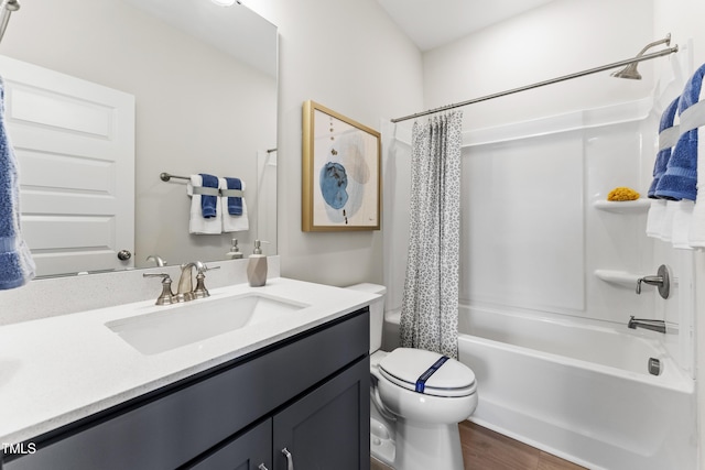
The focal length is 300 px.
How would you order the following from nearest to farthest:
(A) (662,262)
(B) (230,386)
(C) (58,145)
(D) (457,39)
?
(B) (230,386) < (C) (58,145) < (A) (662,262) < (D) (457,39)

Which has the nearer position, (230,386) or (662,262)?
(230,386)

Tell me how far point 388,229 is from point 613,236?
1398mm

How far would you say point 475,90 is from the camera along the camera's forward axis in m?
2.36

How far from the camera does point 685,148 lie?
2.55ft

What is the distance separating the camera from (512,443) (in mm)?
1515

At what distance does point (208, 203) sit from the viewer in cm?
115

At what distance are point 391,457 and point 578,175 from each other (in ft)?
6.60

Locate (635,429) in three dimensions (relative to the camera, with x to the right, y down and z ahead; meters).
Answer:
(1.18, 0.82, 1.24)

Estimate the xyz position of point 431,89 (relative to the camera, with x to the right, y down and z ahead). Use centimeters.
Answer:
(68, -126, 257)

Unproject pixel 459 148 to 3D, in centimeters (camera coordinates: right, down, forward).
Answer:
(63, -51, 174)

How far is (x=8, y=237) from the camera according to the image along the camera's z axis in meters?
0.50

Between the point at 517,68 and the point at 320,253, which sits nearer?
the point at 320,253

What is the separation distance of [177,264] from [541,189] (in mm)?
2232

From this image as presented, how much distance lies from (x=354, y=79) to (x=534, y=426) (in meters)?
2.15

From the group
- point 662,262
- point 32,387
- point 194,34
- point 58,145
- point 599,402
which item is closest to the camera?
point 32,387

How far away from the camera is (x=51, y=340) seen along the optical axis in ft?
2.08

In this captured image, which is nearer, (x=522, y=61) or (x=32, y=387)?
(x=32, y=387)

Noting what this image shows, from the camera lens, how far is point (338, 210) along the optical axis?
168cm

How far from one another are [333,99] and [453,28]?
1344 mm

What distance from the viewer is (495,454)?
1.45m

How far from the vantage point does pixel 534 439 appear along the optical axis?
4.90ft

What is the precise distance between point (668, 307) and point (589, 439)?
0.75 m
